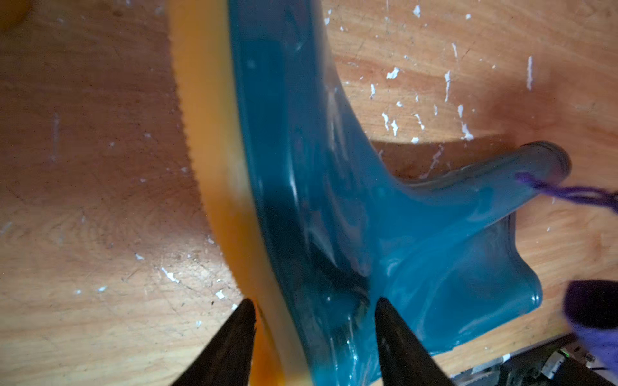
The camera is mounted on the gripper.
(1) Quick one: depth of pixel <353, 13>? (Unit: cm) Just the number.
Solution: 13.8
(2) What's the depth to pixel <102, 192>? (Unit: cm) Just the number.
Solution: 11.1
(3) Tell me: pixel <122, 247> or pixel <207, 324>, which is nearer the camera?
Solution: pixel <122, 247>
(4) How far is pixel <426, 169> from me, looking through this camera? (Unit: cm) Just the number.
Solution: 17.7
